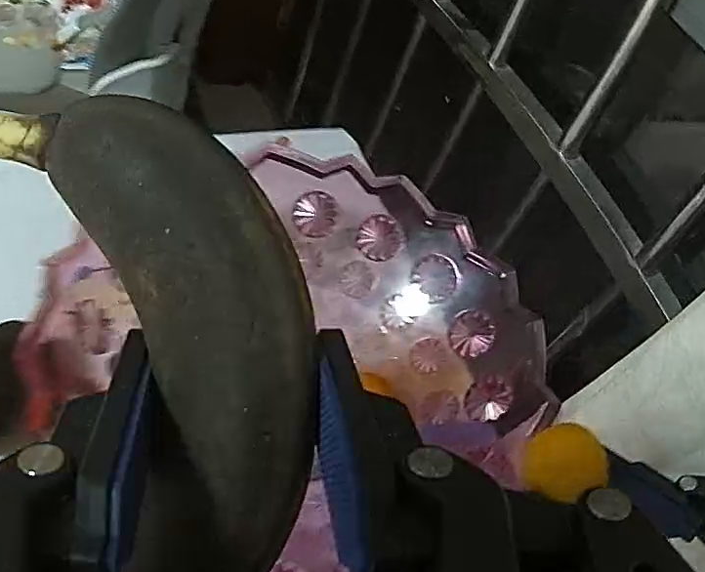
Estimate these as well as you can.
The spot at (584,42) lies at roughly 0.434 meters from the camera.
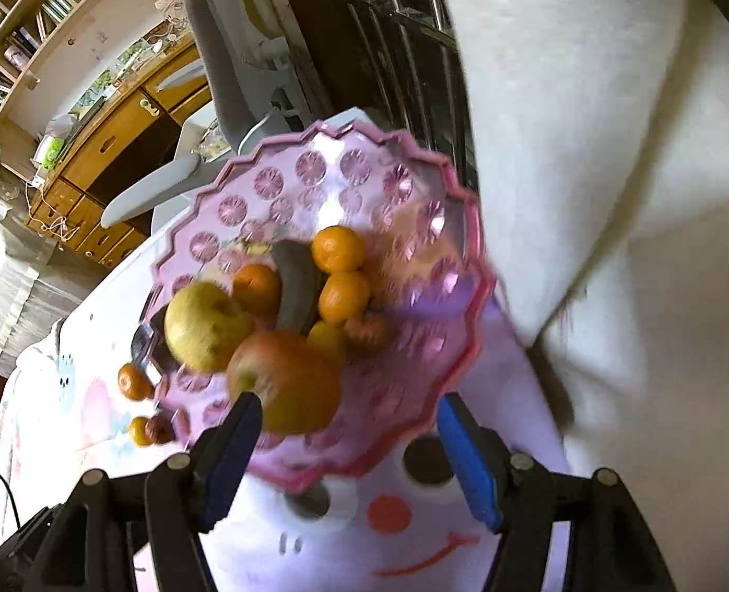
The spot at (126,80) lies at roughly 0.794 meters from the camera.
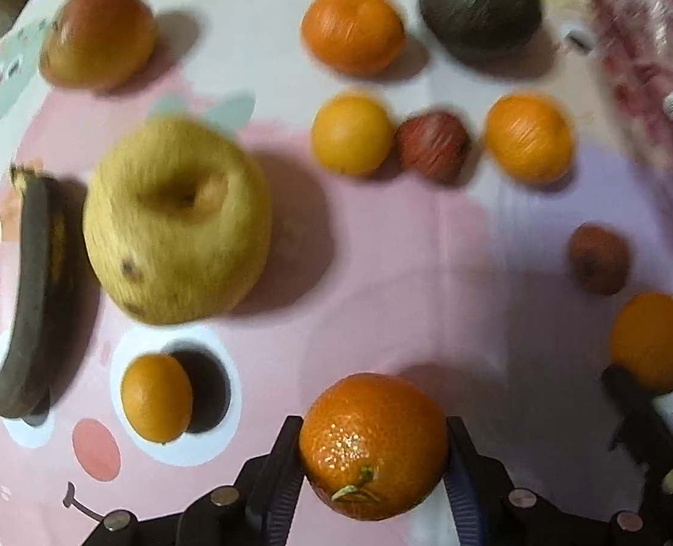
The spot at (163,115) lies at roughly 0.161 meters from the camera.
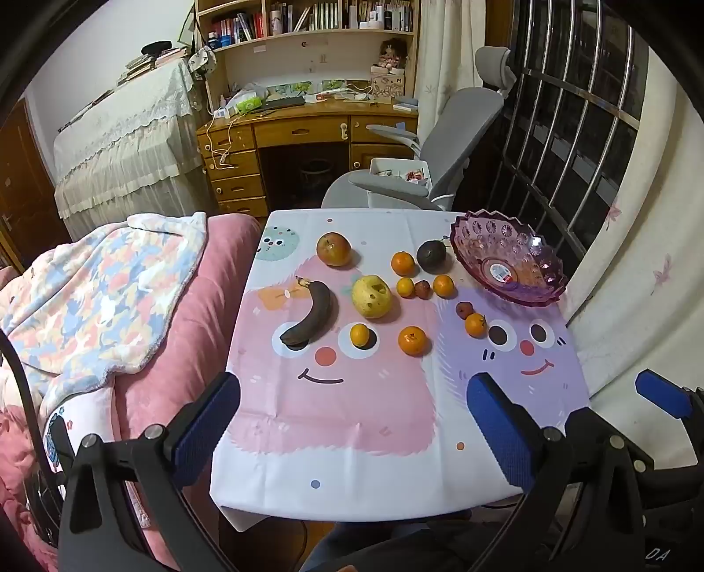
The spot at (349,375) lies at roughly 0.408 meters from the camera.
